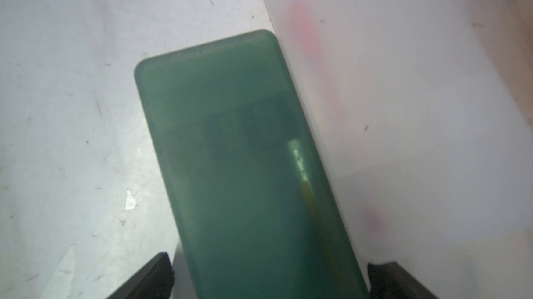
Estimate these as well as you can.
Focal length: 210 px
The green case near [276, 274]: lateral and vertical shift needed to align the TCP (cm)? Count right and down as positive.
0.5, 1.0
